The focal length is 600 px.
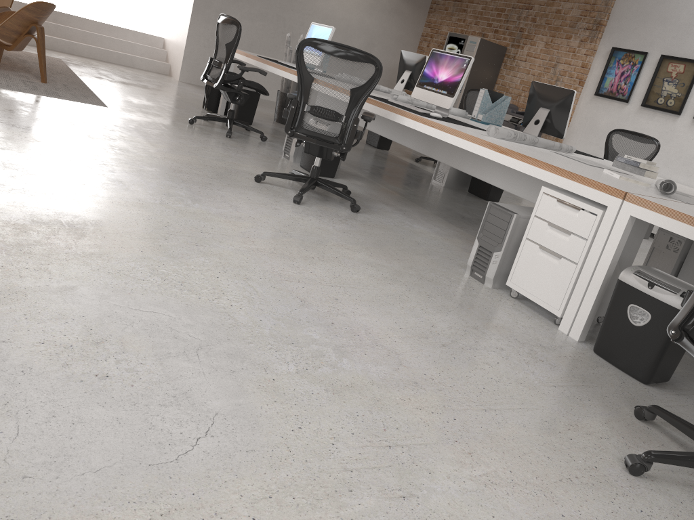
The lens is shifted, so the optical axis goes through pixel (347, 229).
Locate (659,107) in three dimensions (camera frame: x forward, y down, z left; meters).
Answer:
(7.41, -1.50, -3.85)

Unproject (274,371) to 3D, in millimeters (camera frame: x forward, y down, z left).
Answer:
(1957, 463, 235)

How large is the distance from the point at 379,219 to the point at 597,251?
1692 millimetres

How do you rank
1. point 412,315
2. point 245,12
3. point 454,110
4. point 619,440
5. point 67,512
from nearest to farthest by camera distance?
point 67,512
point 619,440
point 412,315
point 454,110
point 245,12

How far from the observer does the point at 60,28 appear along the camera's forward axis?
8786 mm

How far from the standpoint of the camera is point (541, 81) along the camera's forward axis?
882cm

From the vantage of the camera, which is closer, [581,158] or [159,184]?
[159,184]

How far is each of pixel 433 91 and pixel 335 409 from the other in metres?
3.34

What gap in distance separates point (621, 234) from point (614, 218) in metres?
0.09

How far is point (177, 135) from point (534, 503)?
171 inches

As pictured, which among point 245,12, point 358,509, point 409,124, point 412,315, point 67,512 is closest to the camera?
point 67,512

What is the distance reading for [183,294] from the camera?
7.58 ft

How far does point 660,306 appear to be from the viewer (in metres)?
2.63

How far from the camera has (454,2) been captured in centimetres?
1045

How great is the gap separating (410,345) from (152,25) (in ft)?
31.8

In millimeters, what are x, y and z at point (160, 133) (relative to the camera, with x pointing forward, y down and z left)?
(5077, -818, 1579)

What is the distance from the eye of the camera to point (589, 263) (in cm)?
296

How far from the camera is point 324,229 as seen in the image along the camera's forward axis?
144 inches

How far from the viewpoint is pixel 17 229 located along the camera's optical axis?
247 centimetres

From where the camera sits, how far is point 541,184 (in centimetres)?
429

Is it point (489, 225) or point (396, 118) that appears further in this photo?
point (396, 118)

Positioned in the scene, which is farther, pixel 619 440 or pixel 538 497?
pixel 619 440

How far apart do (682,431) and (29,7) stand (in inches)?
234
